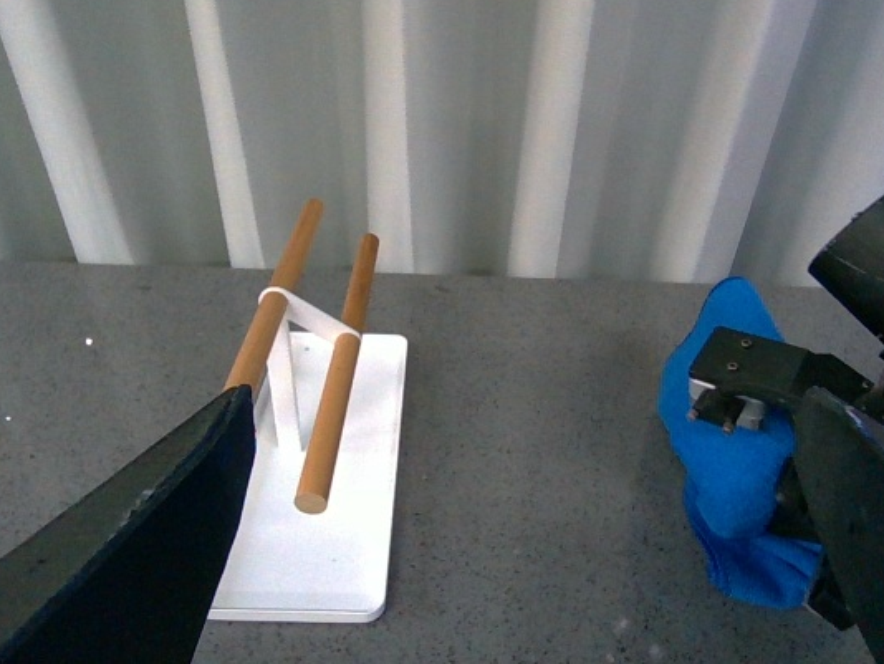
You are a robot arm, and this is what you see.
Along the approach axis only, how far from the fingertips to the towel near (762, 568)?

Something like 0.118 m.

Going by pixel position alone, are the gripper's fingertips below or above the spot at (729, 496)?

In the photo, the gripper's fingertips are above the spot at (729, 496).

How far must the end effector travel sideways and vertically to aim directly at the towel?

0.133 m right and 0.200 m down should do it.

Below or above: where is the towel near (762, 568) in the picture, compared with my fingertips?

The towel near (762, 568) appears below the fingertips in the picture.

